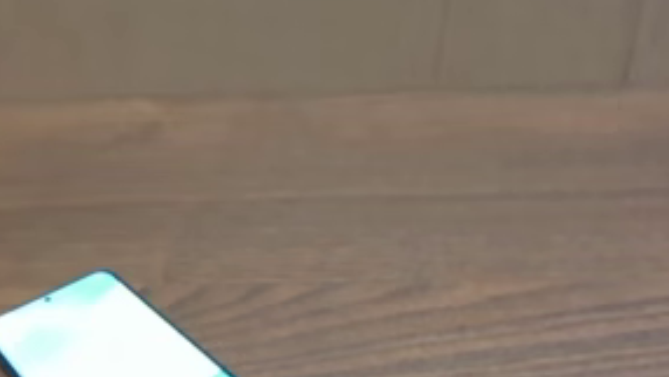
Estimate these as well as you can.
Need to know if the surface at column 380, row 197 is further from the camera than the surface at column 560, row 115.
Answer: no
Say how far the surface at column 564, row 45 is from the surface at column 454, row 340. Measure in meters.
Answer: ~0.341m
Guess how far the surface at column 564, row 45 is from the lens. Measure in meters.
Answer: ~0.639m
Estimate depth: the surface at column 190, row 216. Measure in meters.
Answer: ~0.453m
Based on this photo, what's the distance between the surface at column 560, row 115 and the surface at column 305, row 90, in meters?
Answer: ~0.189m
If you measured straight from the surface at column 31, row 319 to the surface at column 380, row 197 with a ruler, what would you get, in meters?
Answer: ~0.227m
